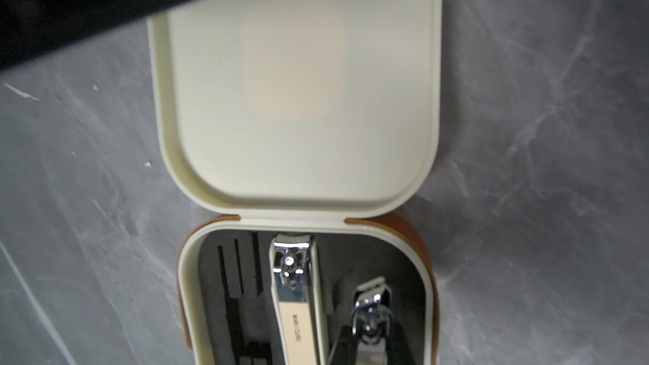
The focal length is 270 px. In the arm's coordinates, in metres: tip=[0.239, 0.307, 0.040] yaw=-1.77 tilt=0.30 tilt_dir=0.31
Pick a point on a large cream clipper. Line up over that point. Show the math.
Large cream clipper: pixel (299, 328)
Where the gripper would land: (358, 343)
Error right in the picture ≈ -0.027 m
Error up in the picture ≈ -0.008 m (measured in the arm's xy plane; from this camera angle, the point appears above the landing spot)
Picture right, in the arm's axes = (cos(yaw), sin(yaw)) = (cos(-1.77), sin(-1.77)) = (-0.198, -0.980)
Picture up, in the arm's axes = (-sin(yaw), cos(yaw)) = (0.980, -0.198)
Move = error right * picture right + error up * picture up = -0.027 * (-0.198, -0.980) + (-0.008) * (0.980, -0.198) = (-0.002, 0.028) m
Target = tip + move = (0.239, 0.307) + (-0.002, 0.028) = (0.237, 0.335) m
Distance to move = sqrt((-0.002)^2 + 0.028^2) = 0.028 m
Lined up already (within 0.02 m)? 0.028 >= 0.02, so no
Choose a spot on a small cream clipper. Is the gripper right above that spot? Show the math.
Small cream clipper: pixel (370, 356)
Where the gripper would land: (358, 343)
Error right in the picture ≈ 0.005 m
Error up in the picture ≈ 0.004 m
Picture right, in the arm's axes = (cos(yaw), sin(yaw)) = (cos(-1.77), sin(-1.77)) = (-0.198, -0.980)
Picture up, in the arm's axes = (-sin(yaw), cos(yaw)) = (0.980, -0.198)
Move = error right * picture right + error up * picture up = 0.005 * (-0.198, -0.980) + 0.004 * (0.980, -0.198) = (0.003, -0.006) m
Target = tip + move = (0.239, 0.307) + (0.003, -0.006) = (0.242, 0.301) m
Distance to move = sqrt(0.003^2 + (-0.006)^2) = 0.007 m
Lined up (within 0.02 m)? 0.007 < 0.02, so yes
